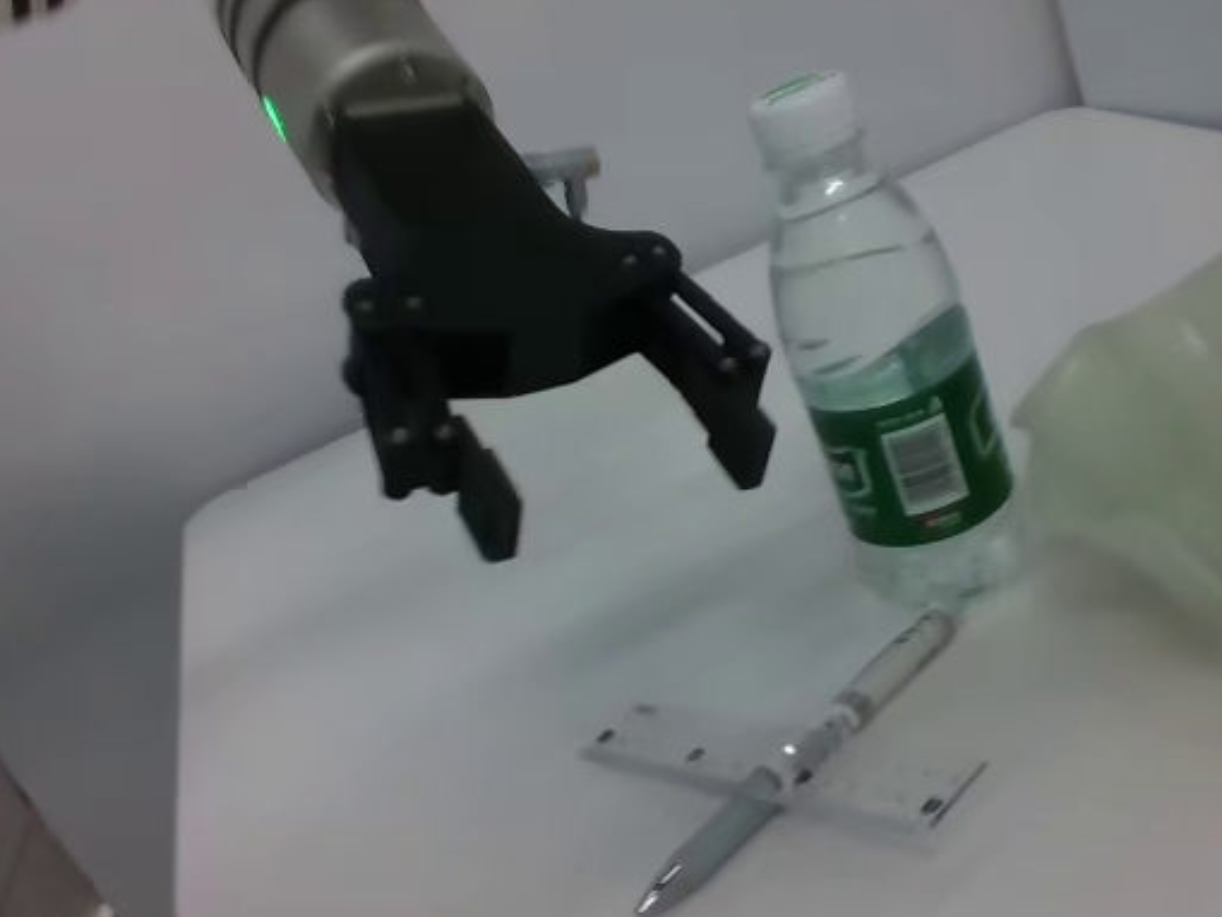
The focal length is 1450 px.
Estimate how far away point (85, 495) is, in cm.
80.8
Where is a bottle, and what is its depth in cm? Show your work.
Position in the image: (889, 392)
Opposite edges: (796, 80), (962, 609)
Size in the image = √((962 - 796)² + (609 - 80)²) = 554 px
True size ≈ 18.1 cm
Depth = focal length · true size / size in the image = 1450 · 18.1 / 554 = 47.4 cm
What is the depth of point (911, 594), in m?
0.491
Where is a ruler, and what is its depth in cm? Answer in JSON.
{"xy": [663, 745], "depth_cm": 47.1}
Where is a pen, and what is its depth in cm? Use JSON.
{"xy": [903, 663], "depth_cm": 45.8}
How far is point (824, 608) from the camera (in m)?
0.514
